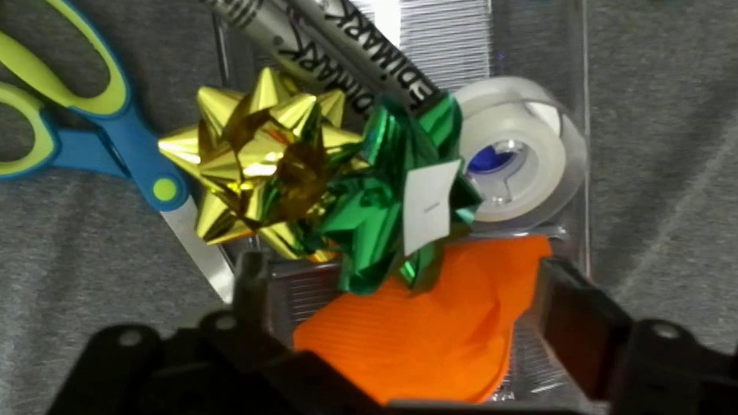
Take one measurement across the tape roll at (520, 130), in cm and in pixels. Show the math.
Real span ~ 5.6 cm
Opposite edges: (507, 76), (540, 224)
Apparent span = sqrt((540 - 507)**2 + (224 - 76)**2) = 152 px
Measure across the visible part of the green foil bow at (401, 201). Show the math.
Real span ~ 6.6 cm
Opposite edges: (347, 290), (459, 108)
Apparent span = sqrt((459 - 347)**2 + (290 - 108)**2) = 214 px
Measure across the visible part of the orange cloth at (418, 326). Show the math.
Real span ~ 8.1 cm
Opposite edges: (293, 337), (516, 318)
Apparent span = sqrt((516 - 293)**2 + (337 - 318)**2) = 224 px
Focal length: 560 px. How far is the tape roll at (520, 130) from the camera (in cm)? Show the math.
Distance = focal length * real span / apparent span = 560 * 5.6 / 152 = 20.6 cm
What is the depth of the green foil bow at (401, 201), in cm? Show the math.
Distance = focal length * real span / apparent span = 560 * 6.6 / 214 = 17.3 cm
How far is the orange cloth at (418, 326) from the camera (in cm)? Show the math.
Distance = focal length * real span / apparent span = 560 * 8.1 / 224 = 20.2 cm
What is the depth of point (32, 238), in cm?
25.3
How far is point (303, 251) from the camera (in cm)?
17.3
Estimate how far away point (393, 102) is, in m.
0.163
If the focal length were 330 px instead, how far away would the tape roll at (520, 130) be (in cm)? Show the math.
Distance = focal length * real span / apparent span = 330 * 5.6 / 152 = 12.2 cm
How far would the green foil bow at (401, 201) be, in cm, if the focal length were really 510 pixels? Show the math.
Distance = focal length * real span / apparent span = 510 * 6.6 / 214 = 15.7 cm
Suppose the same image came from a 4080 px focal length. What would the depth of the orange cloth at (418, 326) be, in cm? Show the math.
Distance = focal length * real span / apparent span = 4080 * 8.1 / 224 = 147.5 cm
